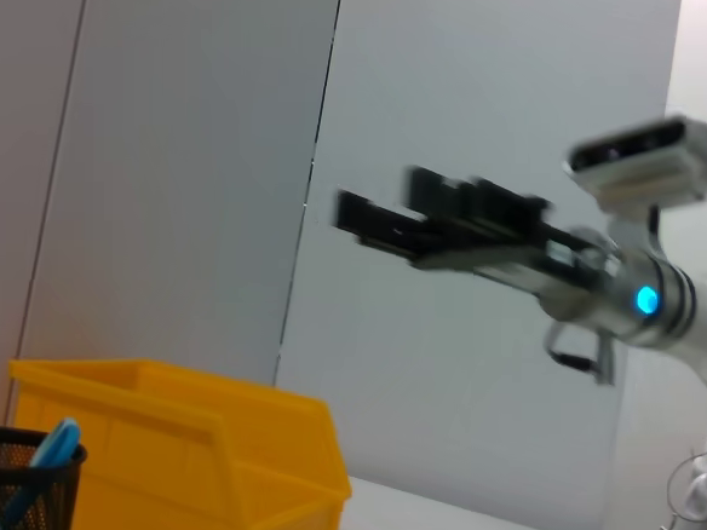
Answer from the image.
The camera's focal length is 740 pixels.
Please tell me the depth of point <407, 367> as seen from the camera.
86.4 cm
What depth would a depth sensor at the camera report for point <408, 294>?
87.2 cm
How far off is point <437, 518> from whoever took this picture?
73.5 cm
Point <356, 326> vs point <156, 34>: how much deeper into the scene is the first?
25.4 cm
